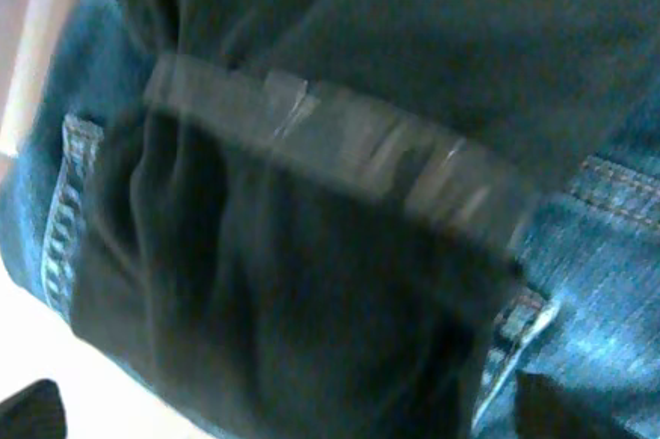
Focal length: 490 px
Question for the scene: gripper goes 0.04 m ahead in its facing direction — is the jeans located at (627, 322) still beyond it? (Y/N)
N
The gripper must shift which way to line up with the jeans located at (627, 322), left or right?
right
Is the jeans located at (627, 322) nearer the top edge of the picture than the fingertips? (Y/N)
Y
